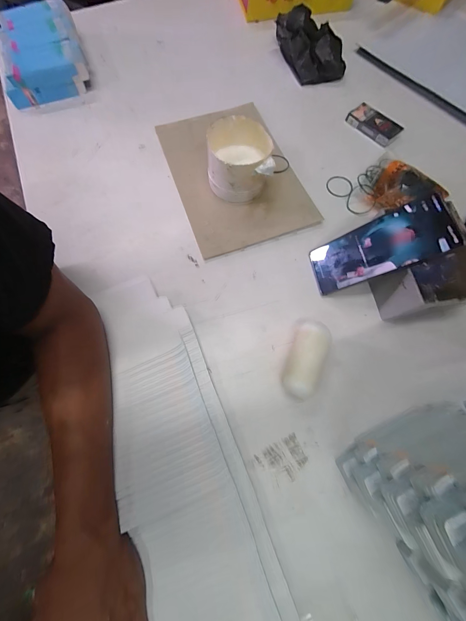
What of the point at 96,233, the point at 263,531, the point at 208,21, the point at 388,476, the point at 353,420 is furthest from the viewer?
the point at 208,21

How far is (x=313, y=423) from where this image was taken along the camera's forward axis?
1.141 feet

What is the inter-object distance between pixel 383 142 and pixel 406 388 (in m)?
0.437

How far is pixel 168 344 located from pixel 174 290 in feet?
0.291

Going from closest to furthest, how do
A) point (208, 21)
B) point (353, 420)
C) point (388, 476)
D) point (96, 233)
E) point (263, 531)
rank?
1. point (388, 476)
2. point (263, 531)
3. point (353, 420)
4. point (96, 233)
5. point (208, 21)

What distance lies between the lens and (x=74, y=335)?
280 millimetres

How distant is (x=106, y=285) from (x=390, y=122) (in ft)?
1.962

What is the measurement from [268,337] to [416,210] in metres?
0.238

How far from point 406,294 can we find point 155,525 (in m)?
0.399

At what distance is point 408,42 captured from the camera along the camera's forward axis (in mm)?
609

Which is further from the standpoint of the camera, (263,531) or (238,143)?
(238,143)

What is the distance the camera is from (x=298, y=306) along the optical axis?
0.391 metres

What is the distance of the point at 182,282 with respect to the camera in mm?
386

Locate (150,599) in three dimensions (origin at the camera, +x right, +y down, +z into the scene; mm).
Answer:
(-87, 290, 277)

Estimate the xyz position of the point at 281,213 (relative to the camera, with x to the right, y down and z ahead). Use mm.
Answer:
(79, -167, 422)

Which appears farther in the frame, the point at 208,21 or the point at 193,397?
the point at 208,21

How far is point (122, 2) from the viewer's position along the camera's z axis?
0.591 meters

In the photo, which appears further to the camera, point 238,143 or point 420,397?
point 238,143

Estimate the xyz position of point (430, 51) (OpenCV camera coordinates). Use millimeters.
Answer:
(474, -634, 607)

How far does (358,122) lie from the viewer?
0.486 m

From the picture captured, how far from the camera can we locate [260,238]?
16.04 inches

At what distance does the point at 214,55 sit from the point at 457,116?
53.7 cm

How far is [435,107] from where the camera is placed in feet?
1.706
